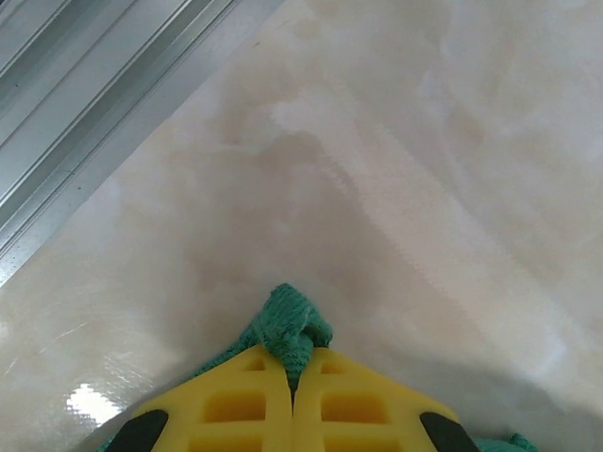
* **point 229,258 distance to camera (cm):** 9.5
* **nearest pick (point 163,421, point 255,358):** point 163,421
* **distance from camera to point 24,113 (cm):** 10.2
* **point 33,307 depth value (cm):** 9.2
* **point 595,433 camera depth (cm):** 11.1
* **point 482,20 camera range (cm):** 9.5
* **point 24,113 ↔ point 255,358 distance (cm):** 8.8
